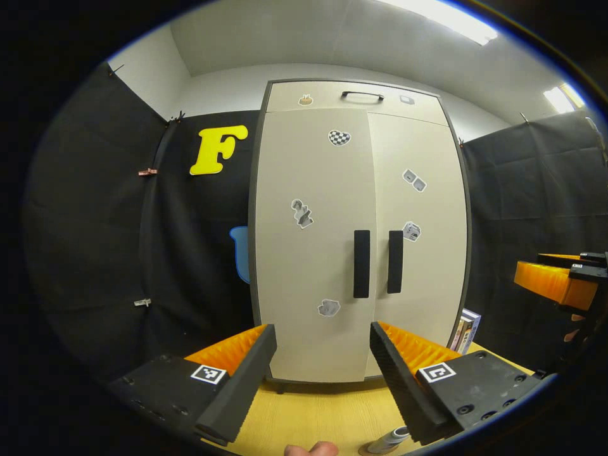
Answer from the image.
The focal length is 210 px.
**Question:** How far does the camera sit from the point at (395,124)? Answer in mm. No need to be exact. Just the number.
**Answer:** 398

**Question:** is the point at (216,123) closer than 2000mm to the camera
(yes/no)
**Answer:** yes

**Question:** nearer the camera? the point at (240,90) or the point at (196,305)
**Answer:** point at (196,305)

**Question:** Quick one: the point at (373,117) nearer the lens than the point at (237,285)? (yes/no)
**Answer:** yes

**Question:** Depth estimate for the point at (427,318), please. Answer in mm. No need to be exact. Just the number.
**Answer:** 363

